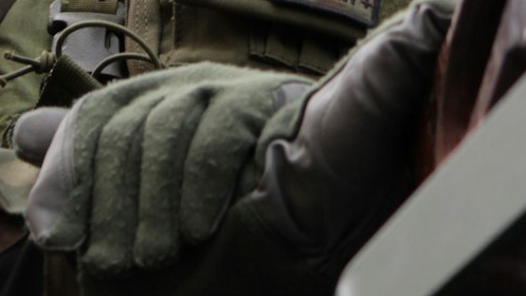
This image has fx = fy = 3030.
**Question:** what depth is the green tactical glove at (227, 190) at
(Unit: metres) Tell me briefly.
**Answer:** The green tactical glove at (227, 190) appears at a camera distance of 1.191 m.

